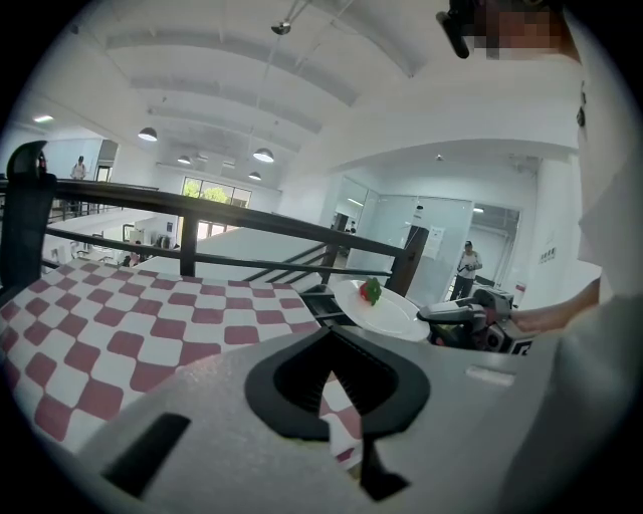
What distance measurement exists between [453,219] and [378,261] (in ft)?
6.870

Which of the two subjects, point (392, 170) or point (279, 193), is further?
point (279, 193)

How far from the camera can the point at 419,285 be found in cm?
310.9

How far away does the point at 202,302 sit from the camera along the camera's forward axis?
15.14 inches

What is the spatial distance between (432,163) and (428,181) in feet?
1.441

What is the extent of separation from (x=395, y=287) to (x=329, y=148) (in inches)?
128.44

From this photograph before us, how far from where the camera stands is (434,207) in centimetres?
298.2

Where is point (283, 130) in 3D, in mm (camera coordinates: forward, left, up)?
(3663, 1251, 3718)

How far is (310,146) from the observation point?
3920mm

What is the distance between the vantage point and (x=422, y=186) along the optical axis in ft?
10.374

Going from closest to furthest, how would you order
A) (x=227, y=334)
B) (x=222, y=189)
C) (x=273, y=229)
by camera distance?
1. (x=227, y=334)
2. (x=273, y=229)
3. (x=222, y=189)

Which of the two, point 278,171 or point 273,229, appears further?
point 278,171

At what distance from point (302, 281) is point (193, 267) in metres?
2.091

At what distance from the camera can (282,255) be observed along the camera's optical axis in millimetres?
2294

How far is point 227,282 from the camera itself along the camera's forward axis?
54.5cm

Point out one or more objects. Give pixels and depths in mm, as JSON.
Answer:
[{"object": "plate", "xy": [378, 308], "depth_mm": 224}, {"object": "person", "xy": [466, 267], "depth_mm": 2918}]

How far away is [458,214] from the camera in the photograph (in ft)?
8.294

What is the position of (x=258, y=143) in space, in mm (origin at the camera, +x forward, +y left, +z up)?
(4278, 2314, 3872)
